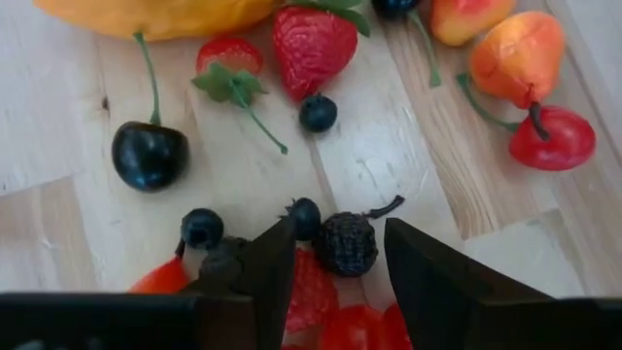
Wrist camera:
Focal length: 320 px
- the small dark berry at pixel <201, 223> aperture needed (cm): 1.5
- measured depth of the small dark berry at pixel <201, 223> (cm): 11.4
